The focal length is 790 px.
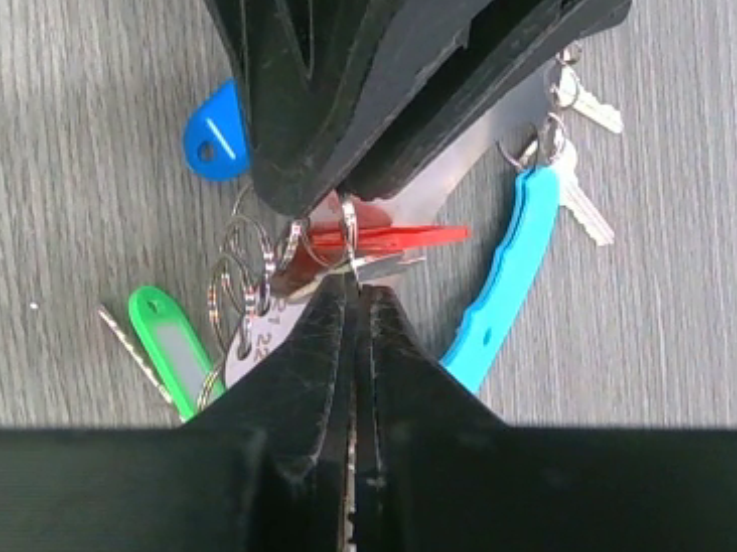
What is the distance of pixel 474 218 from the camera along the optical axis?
0.265 m

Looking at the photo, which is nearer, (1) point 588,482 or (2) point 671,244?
(1) point 588,482

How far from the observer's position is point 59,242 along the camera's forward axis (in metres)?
0.208

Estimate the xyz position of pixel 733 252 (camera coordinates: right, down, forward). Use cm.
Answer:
(15.1, -1.0, 32.4)

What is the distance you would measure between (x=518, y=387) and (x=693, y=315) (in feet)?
0.291

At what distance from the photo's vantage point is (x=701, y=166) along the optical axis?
12.24 inches

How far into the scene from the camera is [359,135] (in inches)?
4.58

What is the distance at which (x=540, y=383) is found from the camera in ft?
0.934

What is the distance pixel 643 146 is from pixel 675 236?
3.9cm

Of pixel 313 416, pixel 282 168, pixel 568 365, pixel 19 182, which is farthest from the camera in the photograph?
pixel 568 365

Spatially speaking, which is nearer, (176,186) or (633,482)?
(633,482)

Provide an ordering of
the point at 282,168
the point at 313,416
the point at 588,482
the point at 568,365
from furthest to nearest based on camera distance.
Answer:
the point at 568,365
the point at 282,168
the point at 313,416
the point at 588,482

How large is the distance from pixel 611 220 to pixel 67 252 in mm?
190

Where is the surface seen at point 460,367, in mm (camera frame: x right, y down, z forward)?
(29, 29, 255)

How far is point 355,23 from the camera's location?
102mm

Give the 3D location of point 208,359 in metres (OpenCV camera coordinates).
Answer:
(-0.045, 0.023, 0.225)

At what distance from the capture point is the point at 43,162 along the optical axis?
203 millimetres

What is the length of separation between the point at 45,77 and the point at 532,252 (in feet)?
0.525

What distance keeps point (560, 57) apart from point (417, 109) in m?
0.158

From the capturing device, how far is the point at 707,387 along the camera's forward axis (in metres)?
0.324

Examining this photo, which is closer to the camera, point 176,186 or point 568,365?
point 176,186

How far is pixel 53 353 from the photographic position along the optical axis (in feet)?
0.690

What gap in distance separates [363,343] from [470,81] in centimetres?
4.3
